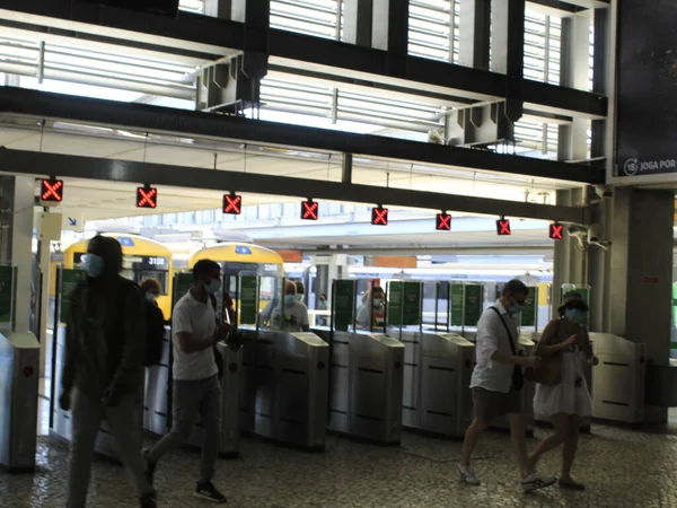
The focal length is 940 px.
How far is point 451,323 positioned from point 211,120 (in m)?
3.61

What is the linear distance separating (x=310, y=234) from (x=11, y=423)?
18709 millimetres

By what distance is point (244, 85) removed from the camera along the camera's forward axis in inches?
345

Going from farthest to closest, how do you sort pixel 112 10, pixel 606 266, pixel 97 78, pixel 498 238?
pixel 498 238, pixel 606 266, pixel 97 78, pixel 112 10

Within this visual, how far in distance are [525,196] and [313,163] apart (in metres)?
3.50

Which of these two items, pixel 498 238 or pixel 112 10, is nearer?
pixel 112 10

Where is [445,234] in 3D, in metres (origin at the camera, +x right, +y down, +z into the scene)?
(2.67, -0.49, 23.55)

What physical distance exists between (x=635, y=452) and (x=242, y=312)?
414 cm

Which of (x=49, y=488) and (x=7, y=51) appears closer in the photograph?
(x=49, y=488)

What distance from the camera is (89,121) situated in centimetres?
823

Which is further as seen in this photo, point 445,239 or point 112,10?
point 445,239

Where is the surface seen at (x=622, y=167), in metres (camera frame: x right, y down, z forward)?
(3.42, -1.04, 11.34)

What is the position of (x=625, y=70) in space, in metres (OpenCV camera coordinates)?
(3.45, -2.20, 11.30)

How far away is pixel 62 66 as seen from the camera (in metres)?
9.34

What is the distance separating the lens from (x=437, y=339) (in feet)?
32.7

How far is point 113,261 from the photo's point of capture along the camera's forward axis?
5031 mm

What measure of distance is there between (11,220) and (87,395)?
699cm

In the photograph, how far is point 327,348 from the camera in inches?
344

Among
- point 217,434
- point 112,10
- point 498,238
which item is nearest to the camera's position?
point 217,434

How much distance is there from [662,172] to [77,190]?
953cm

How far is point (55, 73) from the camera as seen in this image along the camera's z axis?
9.35 meters

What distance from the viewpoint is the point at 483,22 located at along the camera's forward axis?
1058 centimetres

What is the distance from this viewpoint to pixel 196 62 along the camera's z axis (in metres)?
9.05
